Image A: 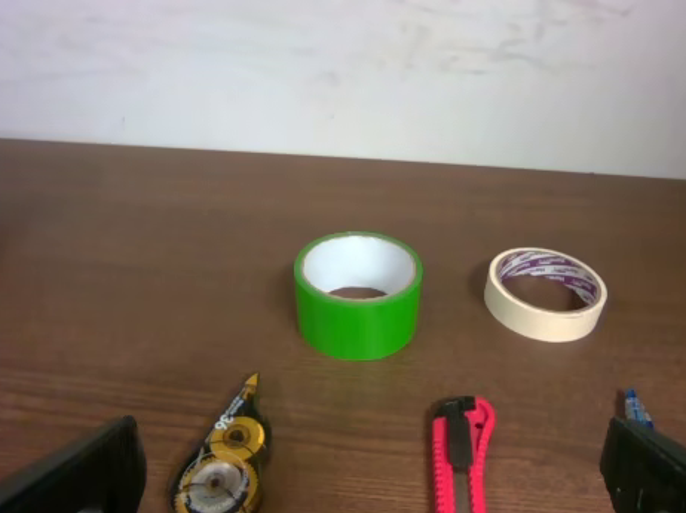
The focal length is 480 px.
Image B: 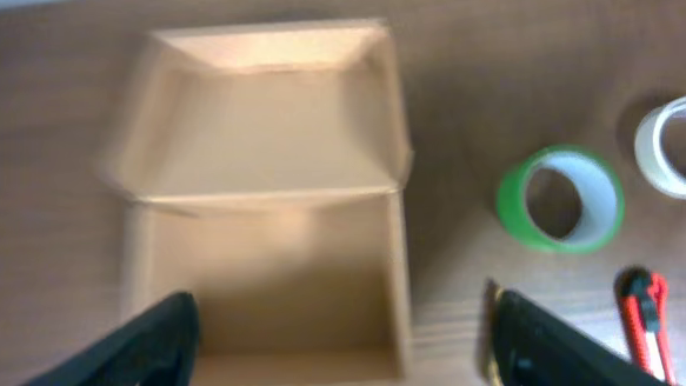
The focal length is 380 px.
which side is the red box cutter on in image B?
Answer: Right.
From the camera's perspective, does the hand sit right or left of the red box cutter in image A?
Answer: Left.
